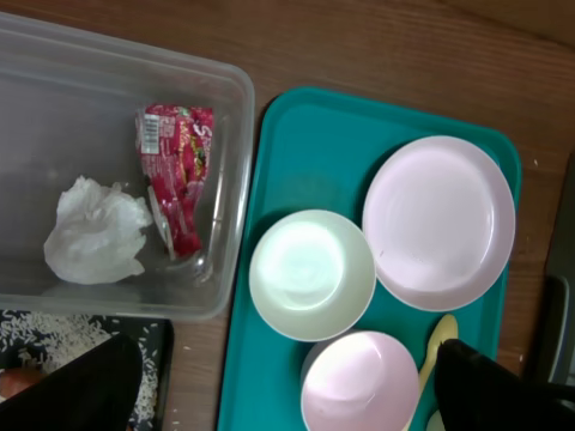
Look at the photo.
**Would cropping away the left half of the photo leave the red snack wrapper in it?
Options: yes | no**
no

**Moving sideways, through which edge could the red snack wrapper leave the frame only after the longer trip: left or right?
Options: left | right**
right

